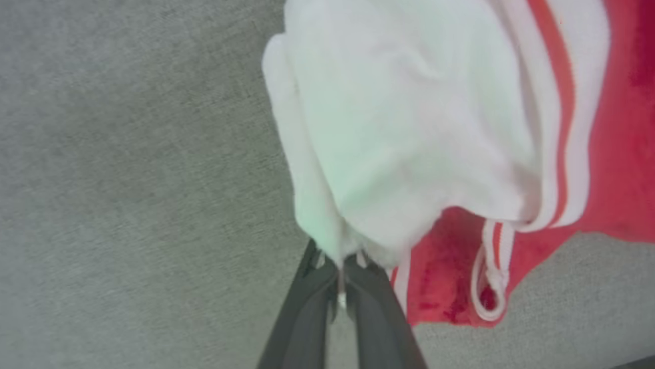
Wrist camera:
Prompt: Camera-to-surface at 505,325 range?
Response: The surface at 505,325 is at a depth of 14.6 centimeters.

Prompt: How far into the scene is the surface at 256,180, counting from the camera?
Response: The distance between the lens and the surface at 256,180 is 12.8 centimeters.

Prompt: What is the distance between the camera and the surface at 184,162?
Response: The surface at 184,162 is at a depth of 13.0 centimeters.

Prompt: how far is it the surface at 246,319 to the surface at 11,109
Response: The estimated distance from the surface at 11,109 to the surface at 246,319 is 13.4 centimeters.

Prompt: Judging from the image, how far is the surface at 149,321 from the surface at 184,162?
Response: As the crow flies, the surface at 149,321 to the surface at 184,162 is 8.9 centimeters.

